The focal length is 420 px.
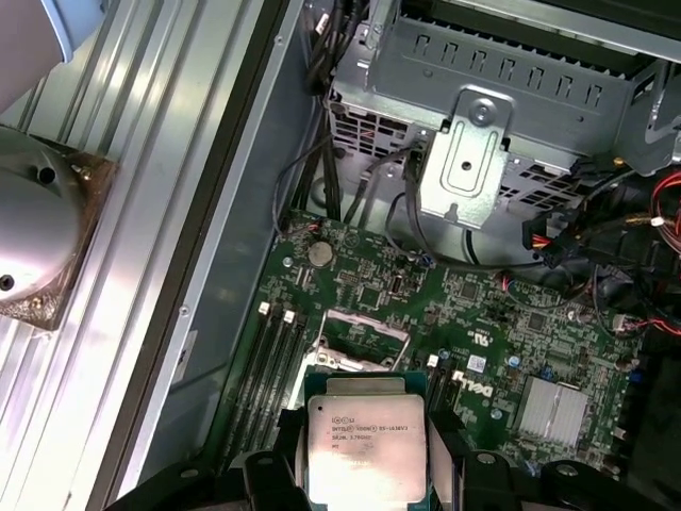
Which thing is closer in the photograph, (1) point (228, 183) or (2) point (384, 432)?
(2) point (384, 432)

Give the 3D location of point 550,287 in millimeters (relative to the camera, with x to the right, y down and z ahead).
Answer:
(172, 22, 343)

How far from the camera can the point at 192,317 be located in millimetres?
193

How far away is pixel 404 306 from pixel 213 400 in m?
0.17

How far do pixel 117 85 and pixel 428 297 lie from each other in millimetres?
337

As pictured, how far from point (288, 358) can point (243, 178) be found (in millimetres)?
177

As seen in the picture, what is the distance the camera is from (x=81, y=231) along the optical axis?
1.190ft

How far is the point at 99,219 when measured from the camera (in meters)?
0.37

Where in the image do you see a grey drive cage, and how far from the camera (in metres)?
(472, 160), 0.263 metres

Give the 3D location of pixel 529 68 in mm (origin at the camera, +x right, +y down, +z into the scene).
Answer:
(120, -123, 266)

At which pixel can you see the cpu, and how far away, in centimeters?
(356, 454), 14.7 centimeters

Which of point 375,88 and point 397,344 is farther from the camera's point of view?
point 397,344

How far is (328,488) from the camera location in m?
0.15

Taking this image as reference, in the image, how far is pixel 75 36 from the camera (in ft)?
0.78

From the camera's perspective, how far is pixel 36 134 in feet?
1.24

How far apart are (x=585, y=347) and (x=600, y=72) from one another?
0.20 metres

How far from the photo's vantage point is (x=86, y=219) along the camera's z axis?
1.193 ft

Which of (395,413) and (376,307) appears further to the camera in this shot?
(376,307)

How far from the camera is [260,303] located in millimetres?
340
